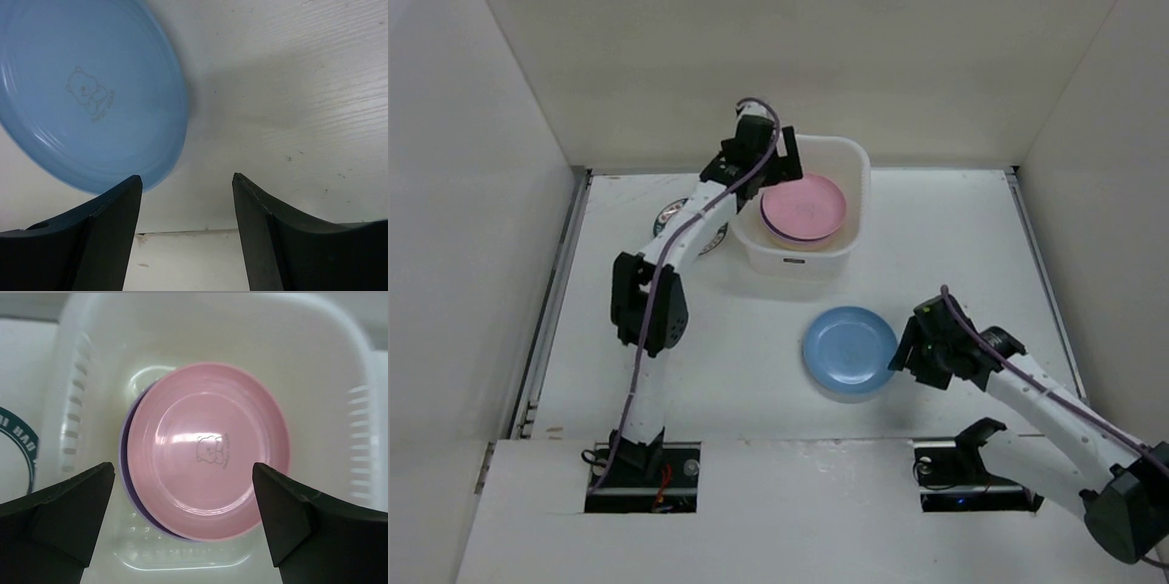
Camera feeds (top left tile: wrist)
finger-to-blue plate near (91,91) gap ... 13 cm.
